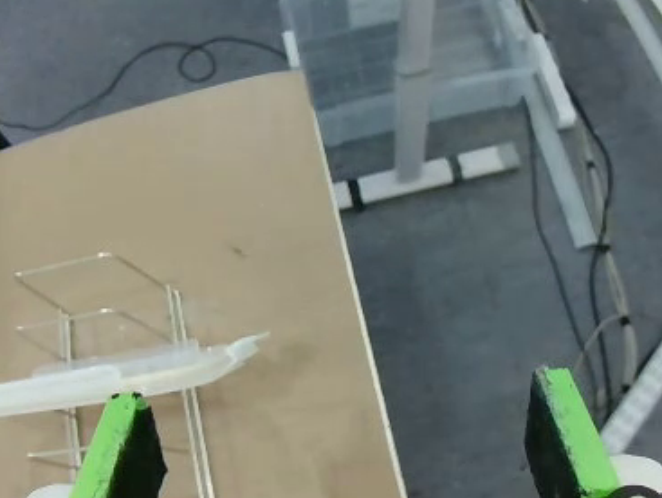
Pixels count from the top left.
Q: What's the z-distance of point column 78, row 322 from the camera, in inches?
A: Approx. 17.6 in
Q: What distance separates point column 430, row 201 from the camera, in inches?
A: Approx. 55.5 in
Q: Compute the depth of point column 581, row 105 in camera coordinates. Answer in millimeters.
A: Approx. 1462 mm
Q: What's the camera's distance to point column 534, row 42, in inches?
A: Approx. 57.9 in
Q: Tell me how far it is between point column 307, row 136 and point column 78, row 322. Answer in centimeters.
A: Approx. 21.5 cm
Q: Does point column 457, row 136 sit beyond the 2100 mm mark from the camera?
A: No
